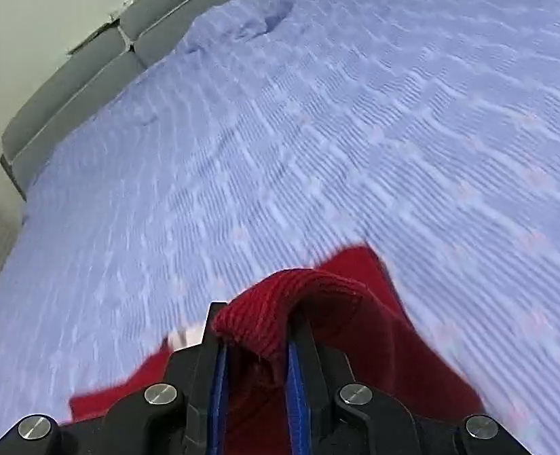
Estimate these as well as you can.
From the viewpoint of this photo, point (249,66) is 97.0 centimeters away.
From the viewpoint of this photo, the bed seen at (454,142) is 38.9 centimeters away.
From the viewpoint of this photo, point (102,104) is 176.4 centimeters away.
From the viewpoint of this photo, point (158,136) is 106.2 centimeters away.
